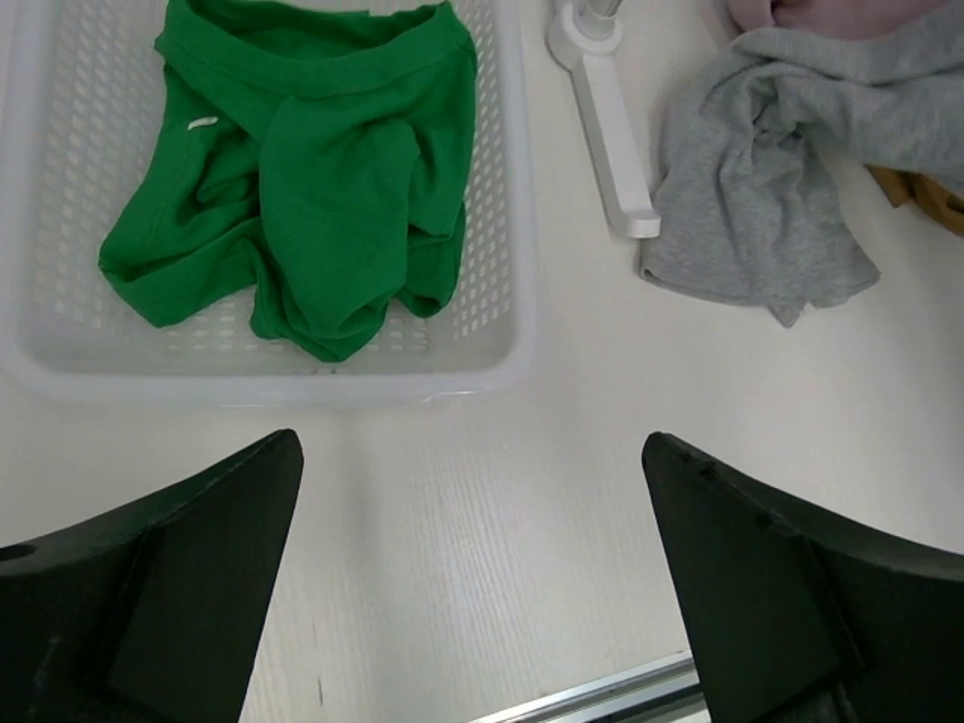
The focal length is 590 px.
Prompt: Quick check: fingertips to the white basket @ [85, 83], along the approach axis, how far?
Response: 249 mm.

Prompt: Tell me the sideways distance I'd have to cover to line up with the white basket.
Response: Left: 224 mm.

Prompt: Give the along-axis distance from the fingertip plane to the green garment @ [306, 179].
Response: 216 mm.

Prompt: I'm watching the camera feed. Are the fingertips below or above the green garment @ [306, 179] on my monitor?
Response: Below.

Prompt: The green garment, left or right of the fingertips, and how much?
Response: Left: 101 mm.

